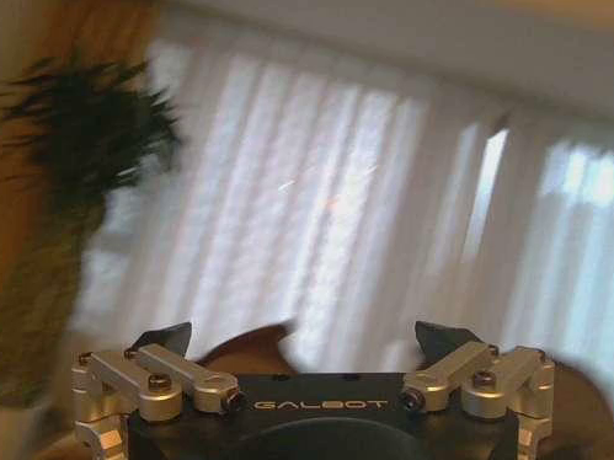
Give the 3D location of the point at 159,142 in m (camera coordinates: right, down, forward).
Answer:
(-0.633, -0.377, 2.032)

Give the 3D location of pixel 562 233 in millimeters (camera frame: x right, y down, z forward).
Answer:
(1321, 14, 2576)

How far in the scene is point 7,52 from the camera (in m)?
2.200

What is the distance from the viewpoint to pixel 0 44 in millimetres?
2145

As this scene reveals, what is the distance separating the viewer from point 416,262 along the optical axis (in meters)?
2.528

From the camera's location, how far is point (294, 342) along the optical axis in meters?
2.429

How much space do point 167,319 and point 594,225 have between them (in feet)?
7.379

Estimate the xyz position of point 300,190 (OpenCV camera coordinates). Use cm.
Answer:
(-3.6, -21.1, 253.5)

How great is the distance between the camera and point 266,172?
8.330 ft

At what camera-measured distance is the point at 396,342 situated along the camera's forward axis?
2483mm

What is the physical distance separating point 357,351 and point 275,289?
517 millimetres

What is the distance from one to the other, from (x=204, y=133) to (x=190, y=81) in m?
0.306

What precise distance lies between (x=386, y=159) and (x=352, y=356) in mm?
1029

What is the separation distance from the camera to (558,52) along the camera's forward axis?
1.943 metres

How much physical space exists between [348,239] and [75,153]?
4.500 feet

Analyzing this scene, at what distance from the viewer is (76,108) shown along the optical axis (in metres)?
1.701

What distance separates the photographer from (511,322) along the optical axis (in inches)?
99.18

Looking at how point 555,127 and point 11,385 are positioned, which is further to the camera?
point 555,127

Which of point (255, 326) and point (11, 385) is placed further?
point (255, 326)

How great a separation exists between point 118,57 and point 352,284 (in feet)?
5.461
